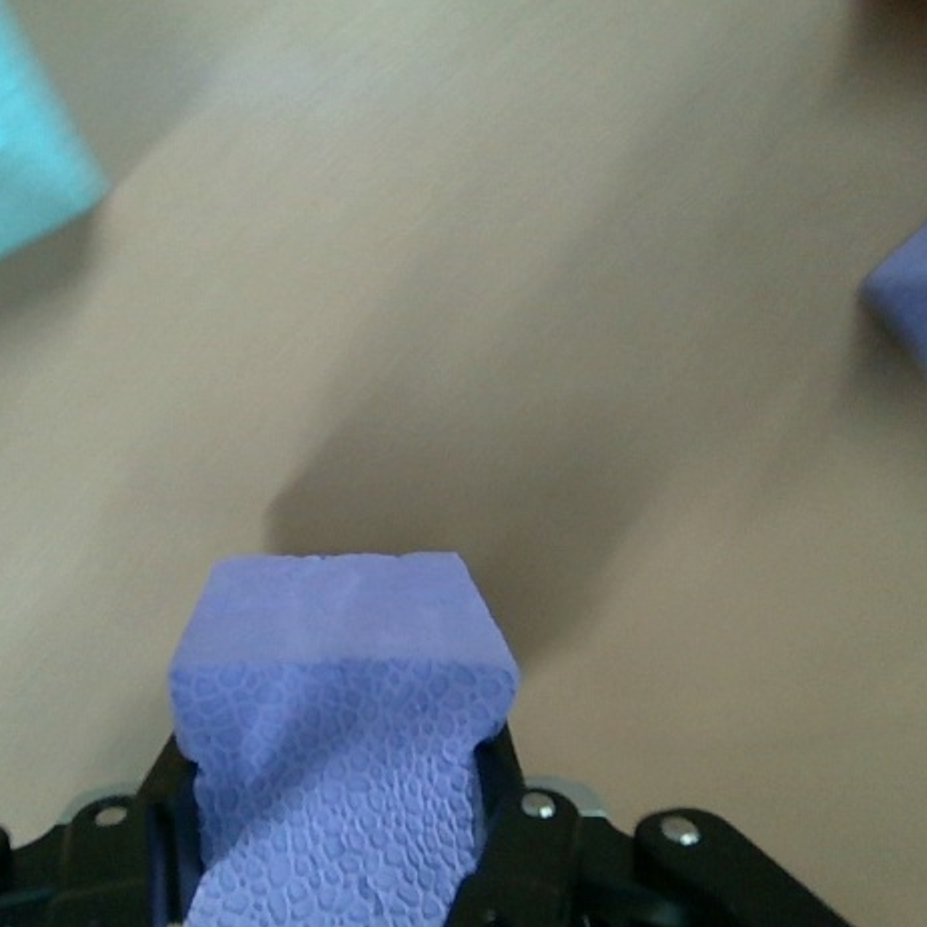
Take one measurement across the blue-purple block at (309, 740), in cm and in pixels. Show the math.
True span ≈ 5.2 cm
Edges: (180, 742), (484, 739)
Span in pixels = sqrt((484 - 180)^2 + (742 - 739)^2) = 304 px
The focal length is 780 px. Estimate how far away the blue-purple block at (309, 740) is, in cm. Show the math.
Distance from the camera = focal length * true span / span in pixels = 780 * 5.2 / 304 = 13.3 cm
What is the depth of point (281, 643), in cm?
13.9
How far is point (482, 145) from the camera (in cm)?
18.4
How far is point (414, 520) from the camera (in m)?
0.199
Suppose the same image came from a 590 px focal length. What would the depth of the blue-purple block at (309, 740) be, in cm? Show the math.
Distance from the camera = focal length * true span / span in pixels = 590 * 5.2 / 304 = 10.1 cm
